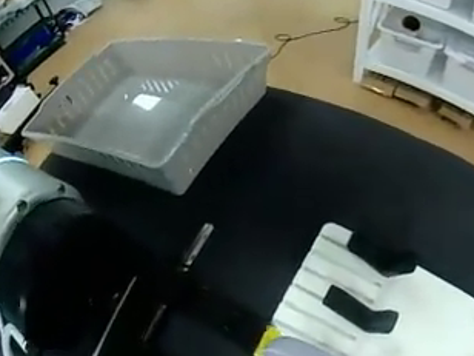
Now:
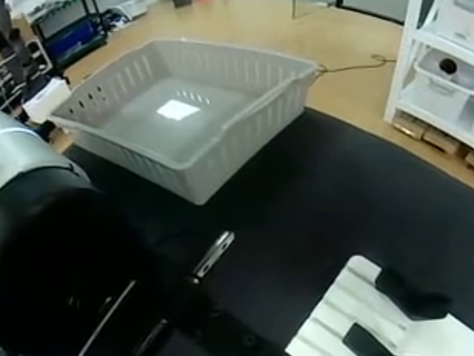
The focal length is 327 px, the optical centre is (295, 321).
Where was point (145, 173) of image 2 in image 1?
[124, 172]
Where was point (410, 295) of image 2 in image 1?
[382, 254]
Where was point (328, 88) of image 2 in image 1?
[295, 54]
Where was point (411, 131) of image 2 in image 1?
[382, 89]
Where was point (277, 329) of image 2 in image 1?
[263, 298]
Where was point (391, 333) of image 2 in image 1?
[368, 290]
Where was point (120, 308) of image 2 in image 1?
[126, 302]
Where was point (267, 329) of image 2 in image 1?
[254, 299]
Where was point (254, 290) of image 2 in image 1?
[239, 266]
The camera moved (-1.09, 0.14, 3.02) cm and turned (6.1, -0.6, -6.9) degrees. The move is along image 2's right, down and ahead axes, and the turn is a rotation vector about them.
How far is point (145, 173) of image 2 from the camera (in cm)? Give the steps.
Match in image 1: (124, 172)
Lens distortion: too large to triangulate
Depth by eye ≈ 32.5 cm
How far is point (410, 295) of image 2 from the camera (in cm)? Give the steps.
Match in image 1: (382, 254)
Lens distortion: too large to triangulate
Depth by eye ≈ 26.6 cm
